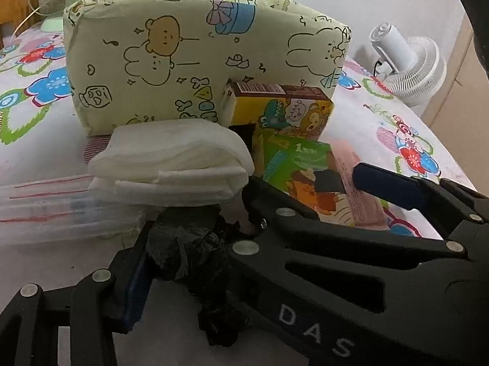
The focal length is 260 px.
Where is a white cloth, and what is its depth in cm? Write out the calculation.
Pixel: (172, 163)
Endpoints: (88, 164), (252, 161)
Span in the image = sqrt((252 - 88)^2 + (164 - 161)^2) = 164 px
Actual span ≈ 7.3 cm
Distance from the camera = focal length * actual span / span in the image = 260 * 7.3 / 164 = 11.6 cm
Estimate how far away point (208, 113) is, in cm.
17.9
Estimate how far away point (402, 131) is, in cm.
24.7
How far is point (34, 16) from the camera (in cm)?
45.8
